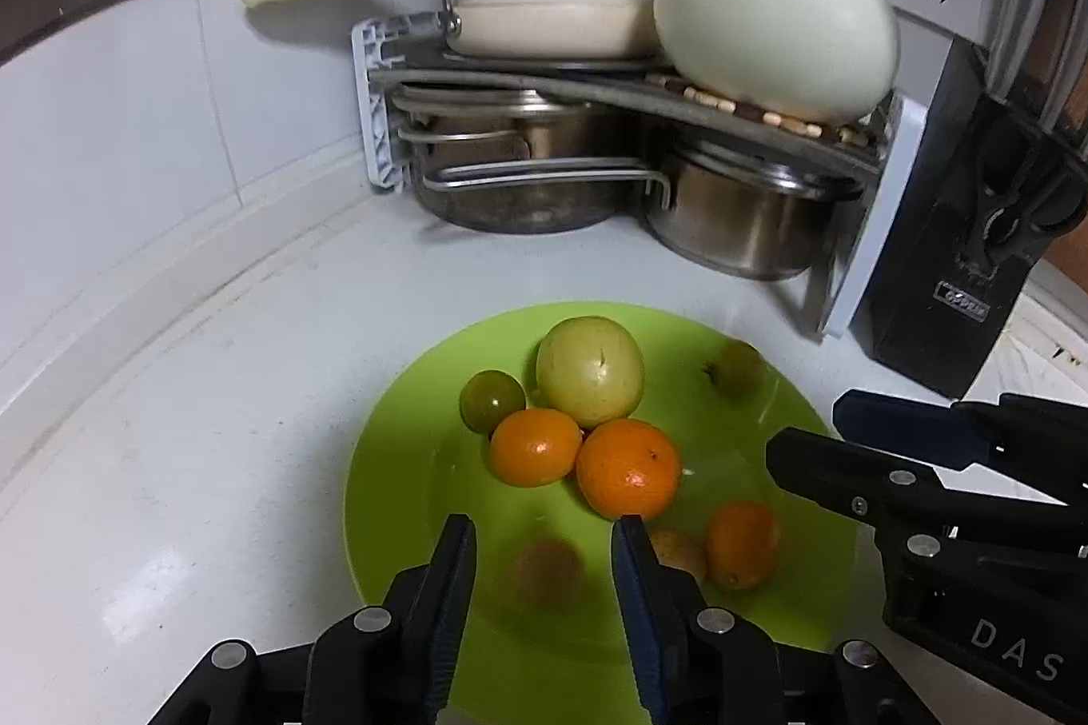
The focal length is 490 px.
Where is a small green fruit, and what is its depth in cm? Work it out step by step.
Location: (492, 400)
Endpoints: (463, 420), (515, 380)
Span in pixels = √((515 - 463)² + (420 - 380)²) = 66 px
Actual span ≈ 2.9 cm
Distance = focal length · actual span / span in pixels = 490 · 2.9 / 66 = 21.5 cm
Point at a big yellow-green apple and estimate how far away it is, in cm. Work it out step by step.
Location: (590, 370)
Endpoints: (535, 383), (643, 360)
Span in pixels = √((643 - 535)² + (383 - 360)²) = 110 px
Actual span ≈ 4.7 cm
Distance = focal length · actual span / span in pixels = 490 · 4.7 / 110 = 20.9 cm
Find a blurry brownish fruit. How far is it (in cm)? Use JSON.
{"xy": [544, 571], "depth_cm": 17.5}
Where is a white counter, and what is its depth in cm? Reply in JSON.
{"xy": [149, 500], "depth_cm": 19.6}
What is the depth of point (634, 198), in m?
0.391
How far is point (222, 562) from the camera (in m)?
0.180
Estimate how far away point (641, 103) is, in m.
0.240
